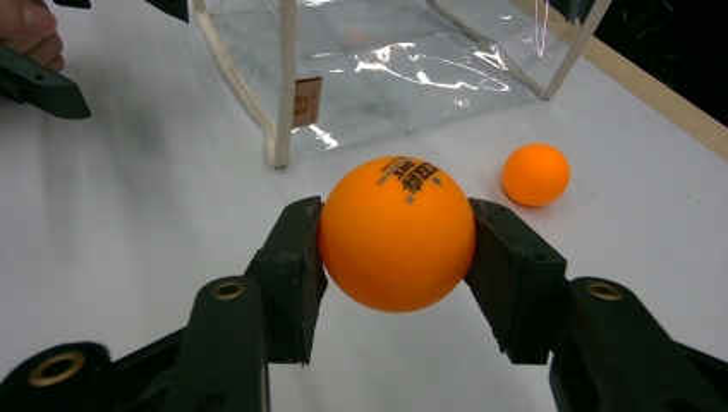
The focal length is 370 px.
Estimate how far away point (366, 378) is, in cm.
17.3
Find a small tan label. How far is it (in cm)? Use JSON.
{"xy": [306, 102], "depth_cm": 21.1}
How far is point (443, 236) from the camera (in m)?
0.071
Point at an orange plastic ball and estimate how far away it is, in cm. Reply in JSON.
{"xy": [536, 172], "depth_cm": 22.7}
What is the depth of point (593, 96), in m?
0.339
